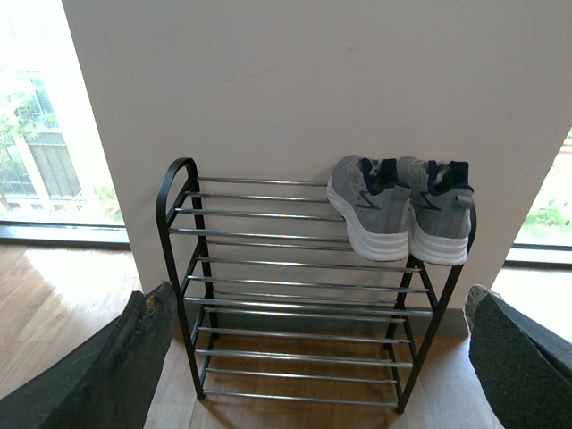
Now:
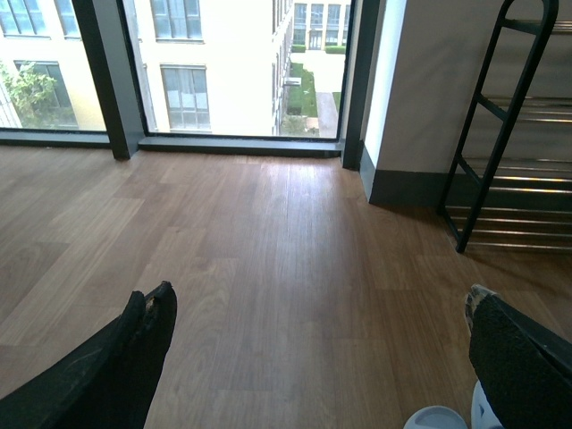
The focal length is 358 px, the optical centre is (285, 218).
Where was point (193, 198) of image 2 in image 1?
hidden
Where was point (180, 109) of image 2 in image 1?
hidden
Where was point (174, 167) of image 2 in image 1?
hidden
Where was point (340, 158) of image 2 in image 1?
hidden
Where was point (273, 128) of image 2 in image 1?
hidden
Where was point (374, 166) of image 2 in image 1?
hidden
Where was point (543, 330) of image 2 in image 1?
on the gripper
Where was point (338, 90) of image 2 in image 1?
hidden
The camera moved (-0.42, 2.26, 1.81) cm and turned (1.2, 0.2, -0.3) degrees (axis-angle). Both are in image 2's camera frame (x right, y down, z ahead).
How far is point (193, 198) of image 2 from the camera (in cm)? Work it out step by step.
Match in image 1: hidden, so can't triangulate
Depth ≈ 109.9 cm
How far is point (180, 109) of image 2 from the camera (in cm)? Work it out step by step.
Match in image 1: hidden, so can't triangulate
Depth ≈ 145.4 cm
